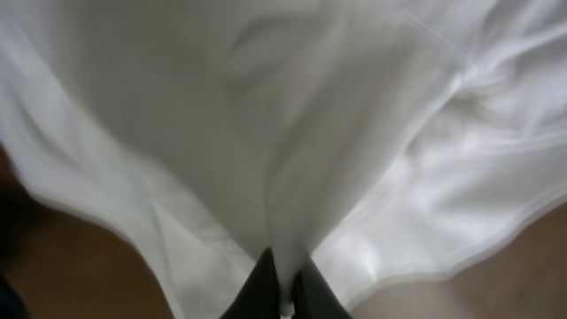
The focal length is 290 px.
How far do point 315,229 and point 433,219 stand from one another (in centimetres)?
8.5

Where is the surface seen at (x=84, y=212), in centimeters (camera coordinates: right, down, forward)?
(-12.3, 3.2, 17.5)

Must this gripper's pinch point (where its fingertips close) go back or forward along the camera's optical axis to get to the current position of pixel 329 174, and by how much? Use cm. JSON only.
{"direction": "forward", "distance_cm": 8.2}

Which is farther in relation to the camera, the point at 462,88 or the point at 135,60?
the point at 462,88

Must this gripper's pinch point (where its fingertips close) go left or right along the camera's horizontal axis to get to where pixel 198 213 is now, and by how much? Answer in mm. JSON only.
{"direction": "left", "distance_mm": 53}

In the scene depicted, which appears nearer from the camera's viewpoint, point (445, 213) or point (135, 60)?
point (135, 60)

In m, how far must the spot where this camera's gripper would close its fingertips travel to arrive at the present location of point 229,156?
0.09

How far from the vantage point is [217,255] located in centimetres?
19.5

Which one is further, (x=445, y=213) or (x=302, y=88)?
(x=445, y=213)

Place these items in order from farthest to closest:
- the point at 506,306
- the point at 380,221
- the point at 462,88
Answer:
the point at 506,306
the point at 380,221
the point at 462,88

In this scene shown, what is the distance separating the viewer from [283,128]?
16.0 centimetres

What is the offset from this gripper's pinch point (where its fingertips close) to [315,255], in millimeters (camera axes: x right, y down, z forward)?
(23, 34, 108)

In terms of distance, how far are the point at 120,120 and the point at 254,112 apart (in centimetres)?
7.3

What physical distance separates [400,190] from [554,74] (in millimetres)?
110

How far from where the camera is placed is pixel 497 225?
0.690 feet

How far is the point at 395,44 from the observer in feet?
0.51

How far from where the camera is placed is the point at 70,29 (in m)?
0.14

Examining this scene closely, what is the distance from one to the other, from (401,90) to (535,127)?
0.09 m

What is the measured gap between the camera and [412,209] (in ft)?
0.65

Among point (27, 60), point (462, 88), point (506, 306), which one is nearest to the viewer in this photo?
point (27, 60)

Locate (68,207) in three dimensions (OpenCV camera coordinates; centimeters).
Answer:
(-13.1, 2.9, 17.3)

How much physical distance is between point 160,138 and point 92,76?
0.04 metres

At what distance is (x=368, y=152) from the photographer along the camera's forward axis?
17.5 cm

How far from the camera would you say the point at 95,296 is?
0.675ft

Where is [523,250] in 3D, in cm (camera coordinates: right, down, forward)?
(19.0, 7.2, 22.7)

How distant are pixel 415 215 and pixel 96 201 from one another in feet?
0.68

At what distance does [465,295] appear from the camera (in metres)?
0.23
